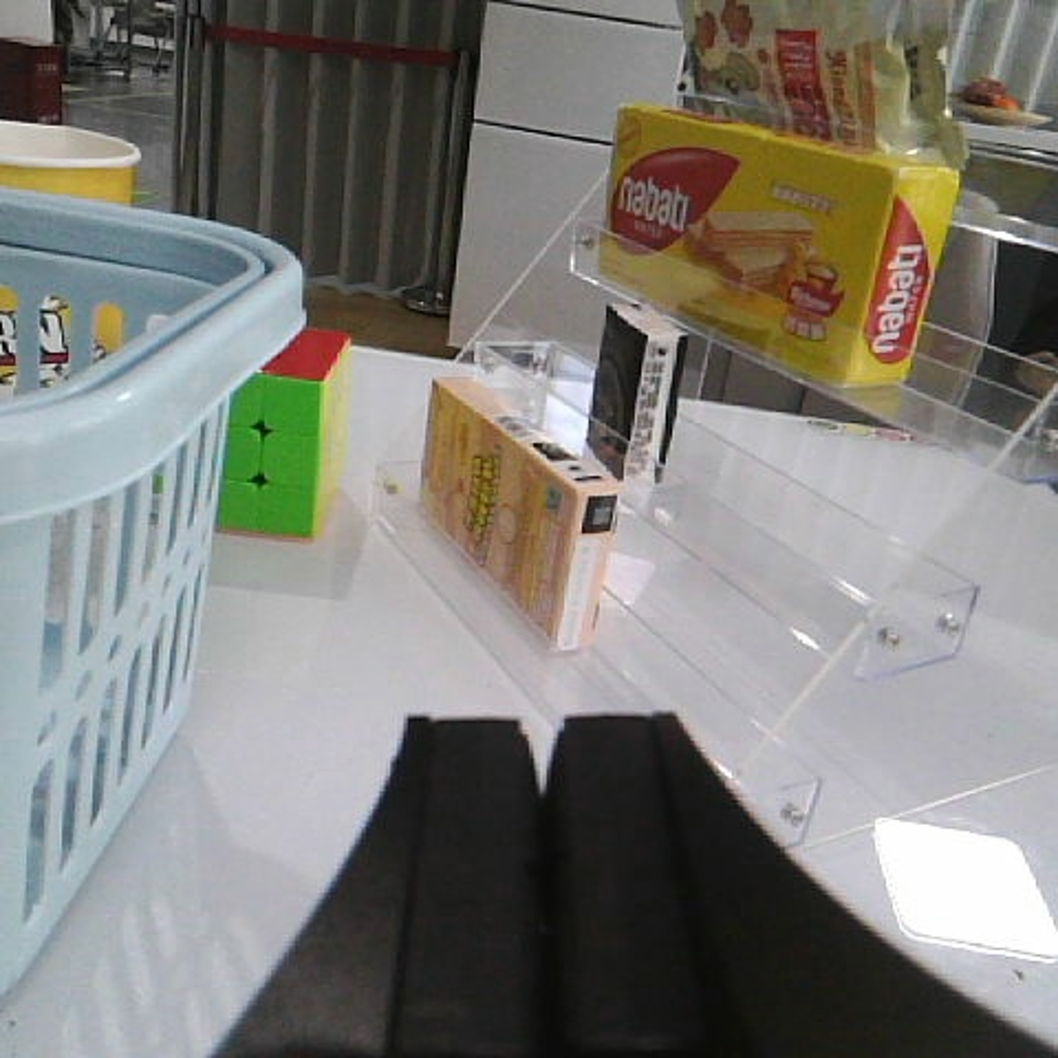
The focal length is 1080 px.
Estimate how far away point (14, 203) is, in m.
0.380
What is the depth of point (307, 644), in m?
0.492
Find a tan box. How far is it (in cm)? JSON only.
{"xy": [525, 508], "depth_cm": 51.1}
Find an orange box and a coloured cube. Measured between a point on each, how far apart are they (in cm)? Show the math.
Orange box: pixel (790, 243), depth ~ 47.3 cm
Coloured cube: pixel (287, 435), depth ~ 55.4 cm
Gap in the image plane ~ 24.8 cm
Depth gap = 55.4 - 47.3 = 8.1 cm
Total distance = sqrt(gap in the image plane**2 + depth gap**2) = sqrt(24.8**2 + 8.1**2) = 26.1 cm
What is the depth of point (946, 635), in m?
0.399
